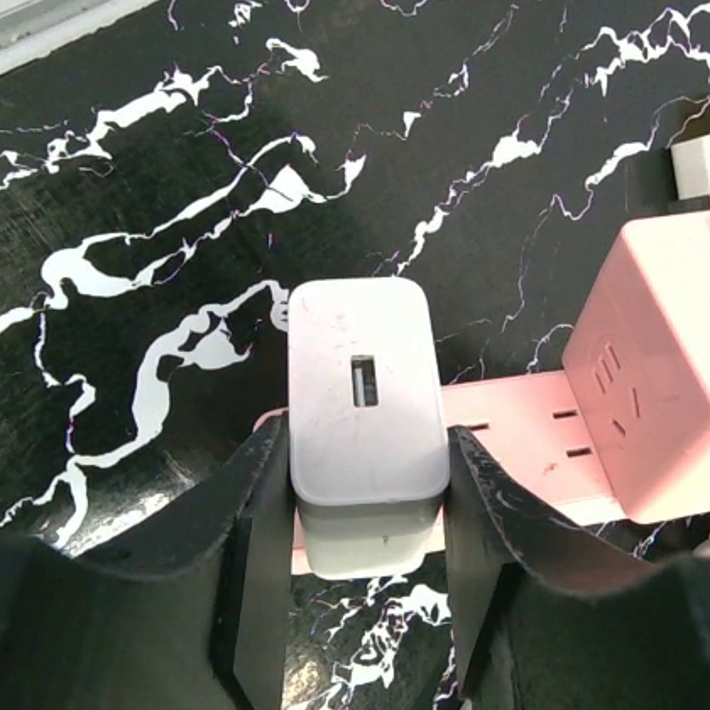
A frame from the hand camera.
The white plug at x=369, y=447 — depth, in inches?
Somewhere near 5.2 inches.

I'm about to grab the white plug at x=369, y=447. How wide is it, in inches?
roughly 1.2 inches

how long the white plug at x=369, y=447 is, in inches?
Approximately 2.7 inches.

